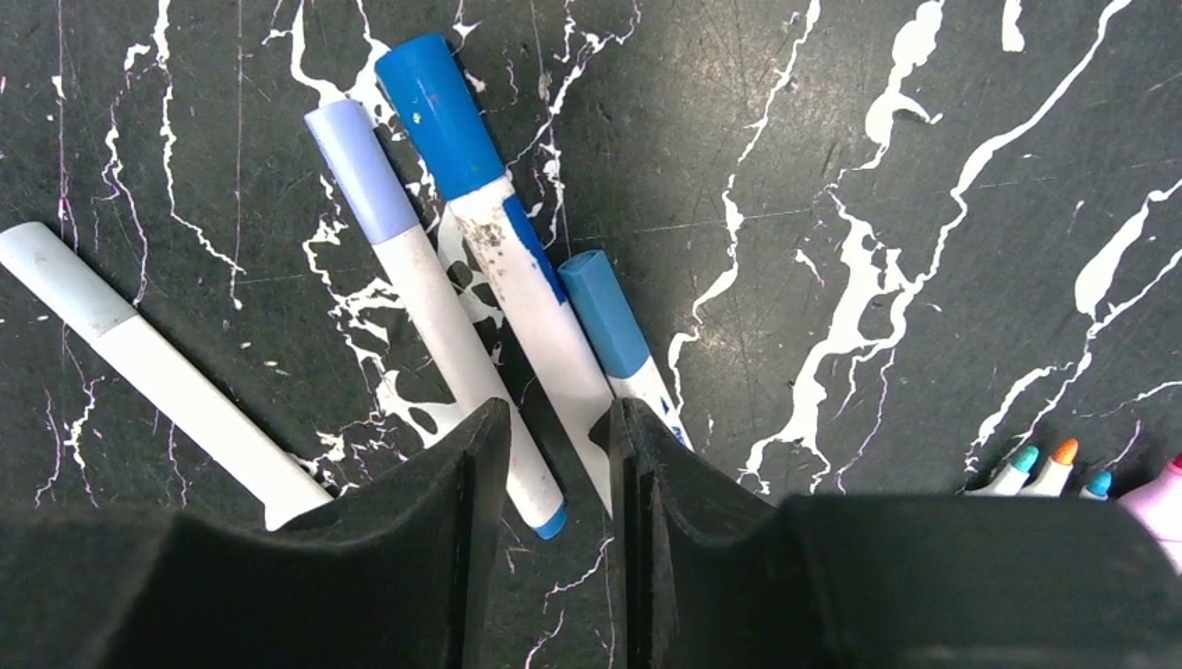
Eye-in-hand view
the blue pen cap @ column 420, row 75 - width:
15 millimeters
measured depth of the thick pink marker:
163 millimeters
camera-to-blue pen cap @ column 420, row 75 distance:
120 millimeters
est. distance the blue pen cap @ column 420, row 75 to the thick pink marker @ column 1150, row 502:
215 millimeters
